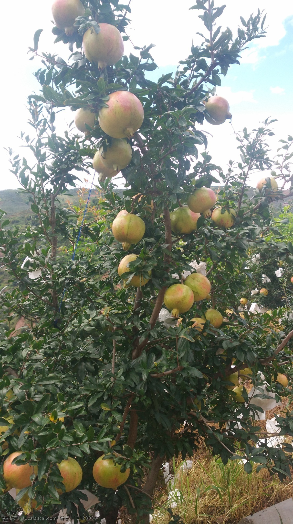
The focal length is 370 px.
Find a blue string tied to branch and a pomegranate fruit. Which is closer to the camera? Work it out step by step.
Blue string tied to branch: pixel (75, 251), depth: about 102.5 cm
Pomegranate fruit: pixel (121, 115), depth: about 63.9 cm
Compare the depths: 63.9 < 102.5
Answer: pomegranate fruit
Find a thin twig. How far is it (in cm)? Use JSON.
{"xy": [124, 416], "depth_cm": 80.8}
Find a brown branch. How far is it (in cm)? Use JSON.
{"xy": [162, 290], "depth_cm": 84.1}
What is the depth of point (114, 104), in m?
0.638
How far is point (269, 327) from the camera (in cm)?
102.7
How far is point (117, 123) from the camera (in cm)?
64.9
